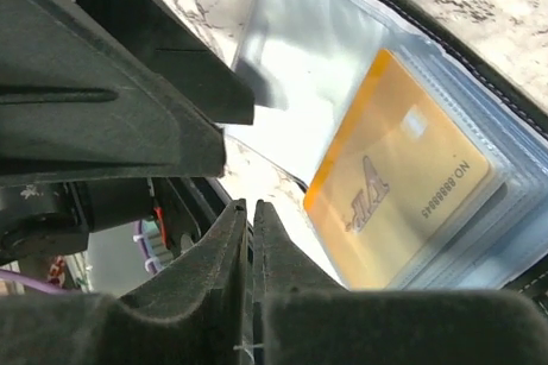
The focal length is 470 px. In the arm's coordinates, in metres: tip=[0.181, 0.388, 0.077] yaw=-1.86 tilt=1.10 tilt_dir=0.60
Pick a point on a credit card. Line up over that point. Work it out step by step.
Credit card: at (400, 170)
Going straight down, the gripper lands at: (358, 183)
Gap right in the image ≈ 0.020 m
Gap up in the image ≈ 0.010 m
Image right, in the arm's axes = (cos(yaw), sin(yaw)) = (cos(-1.86), sin(-1.86)) = (-0.285, -0.958)
Image up, in the arm's axes = (-sin(yaw), cos(yaw)) = (0.958, -0.285)
Move = gap right × image right + gap up × image up = 0.020 × (-0.285, -0.958) + 0.010 × (0.958, -0.285) = (0.004, -0.022) m
Target = tip + move = (0.181, 0.388) + (0.004, -0.022) = (0.185, 0.366) m
Distance to move = √(0.004² + (-0.022)²) = 0.022 m
Lined up before moving (within 0.02 m)? 0.022 ≥ 0.02, so no
